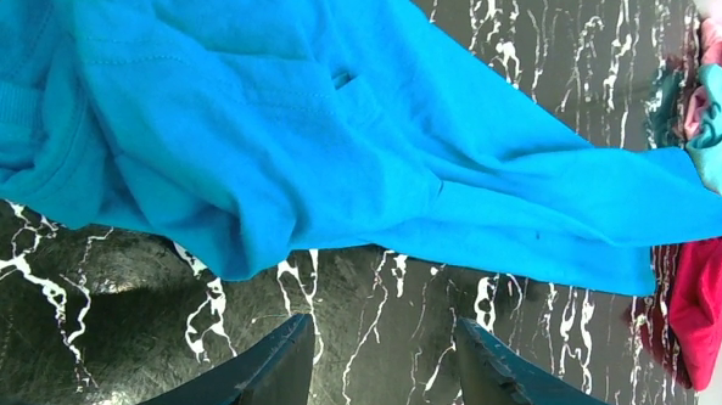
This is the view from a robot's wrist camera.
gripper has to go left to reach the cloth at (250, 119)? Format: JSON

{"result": true}

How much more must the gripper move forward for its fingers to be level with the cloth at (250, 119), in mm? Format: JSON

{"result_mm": 83}

